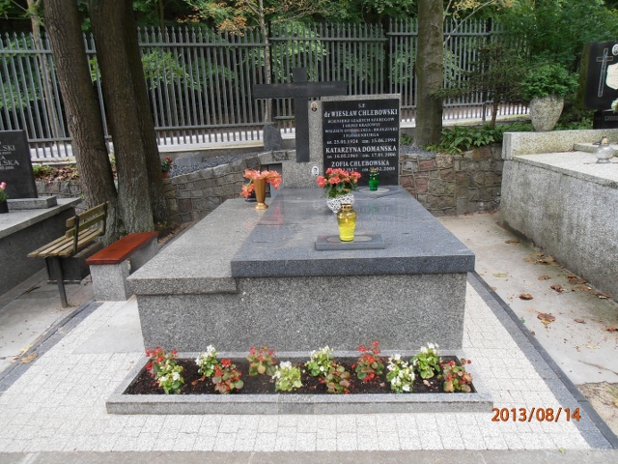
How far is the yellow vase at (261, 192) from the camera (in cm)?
477.8
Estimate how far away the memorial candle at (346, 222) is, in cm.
286.8
